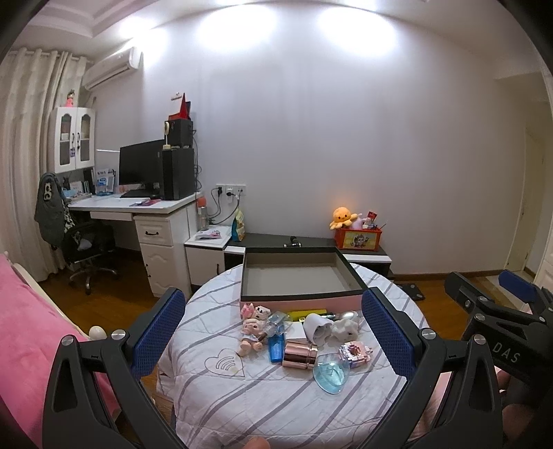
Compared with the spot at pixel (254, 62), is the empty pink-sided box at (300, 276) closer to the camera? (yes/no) Yes.
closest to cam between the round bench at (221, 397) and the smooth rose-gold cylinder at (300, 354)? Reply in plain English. In the comparison between the round bench at (221, 397) and the smooth rose-gold cylinder at (300, 354), the closer to the camera is the round bench.
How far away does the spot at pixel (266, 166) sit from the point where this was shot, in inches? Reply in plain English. From the lens, the spot at pixel (266, 166) is about 62.0 in away.
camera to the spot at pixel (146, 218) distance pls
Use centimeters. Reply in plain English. The spot at pixel (146, 218) appears at a camera distance of 121.2 cm.
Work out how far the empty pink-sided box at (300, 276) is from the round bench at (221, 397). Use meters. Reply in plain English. The segment joining the empty pink-sided box at (300, 276) and the round bench at (221, 397) has a length of 0.391 m.
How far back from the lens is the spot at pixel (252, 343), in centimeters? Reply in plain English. In this image, the depth of the spot at pixel (252, 343) is roughly 32.6 cm.
